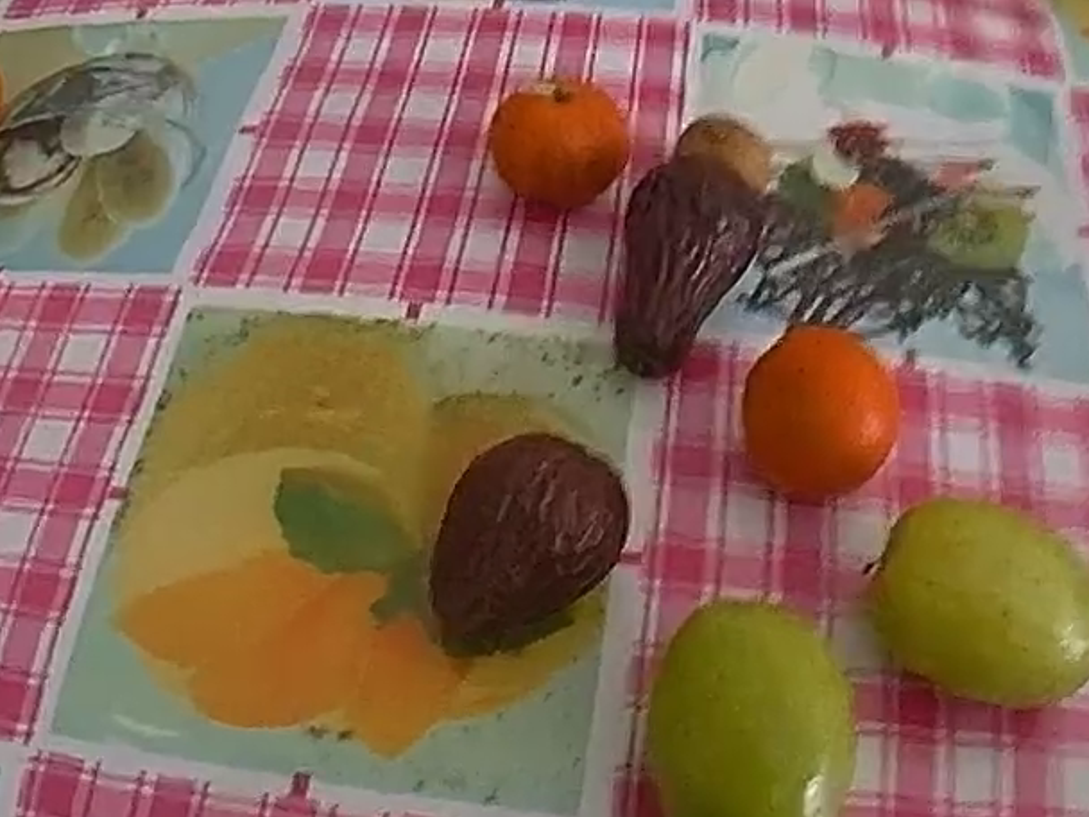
[INFO] the small brown fruit at column 532, row 533 z distance from camera: 210 mm
[INFO] the small brown fruit at column 532, row 533 est. width: 45 mm
